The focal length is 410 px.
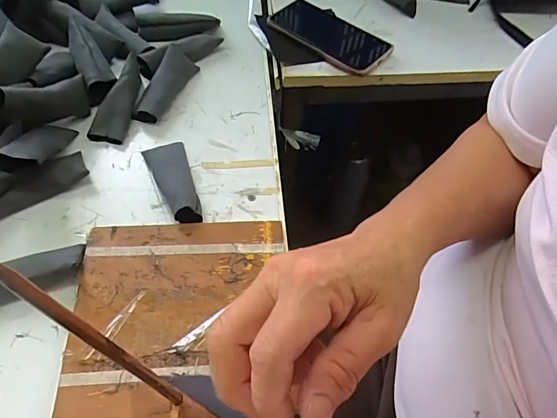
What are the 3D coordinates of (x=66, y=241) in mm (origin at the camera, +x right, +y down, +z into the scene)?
(-199, 30, 388)

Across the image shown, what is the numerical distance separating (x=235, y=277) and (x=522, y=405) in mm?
225

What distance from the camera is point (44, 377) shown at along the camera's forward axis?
12.60 inches

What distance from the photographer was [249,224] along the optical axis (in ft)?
1.287

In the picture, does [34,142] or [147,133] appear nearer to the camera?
[34,142]

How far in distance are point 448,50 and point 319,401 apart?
533mm

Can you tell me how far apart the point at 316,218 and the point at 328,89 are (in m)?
0.456

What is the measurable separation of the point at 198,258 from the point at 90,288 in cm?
9.3

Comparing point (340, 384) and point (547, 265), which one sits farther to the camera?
point (547, 265)

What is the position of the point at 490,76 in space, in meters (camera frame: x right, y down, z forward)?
(0.279, -0.174, 0.550)

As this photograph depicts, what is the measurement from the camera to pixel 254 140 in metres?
0.467

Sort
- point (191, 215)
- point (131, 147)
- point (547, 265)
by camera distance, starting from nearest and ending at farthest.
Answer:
point (547, 265) < point (191, 215) < point (131, 147)

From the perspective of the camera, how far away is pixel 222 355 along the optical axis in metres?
0.178

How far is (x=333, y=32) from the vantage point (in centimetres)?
72.9

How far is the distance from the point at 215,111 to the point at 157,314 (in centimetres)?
25.2

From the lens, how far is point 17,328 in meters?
0.341

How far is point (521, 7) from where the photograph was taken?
61.4 centimetres

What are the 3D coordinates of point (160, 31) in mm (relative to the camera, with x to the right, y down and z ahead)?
(-153, -231, 545)

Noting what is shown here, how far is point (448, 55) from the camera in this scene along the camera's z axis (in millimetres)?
556

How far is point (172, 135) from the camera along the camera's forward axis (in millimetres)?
467

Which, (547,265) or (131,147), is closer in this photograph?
(547,265)

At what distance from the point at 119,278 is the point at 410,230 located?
0.825ft

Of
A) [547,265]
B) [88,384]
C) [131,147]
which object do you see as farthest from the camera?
[131,147]
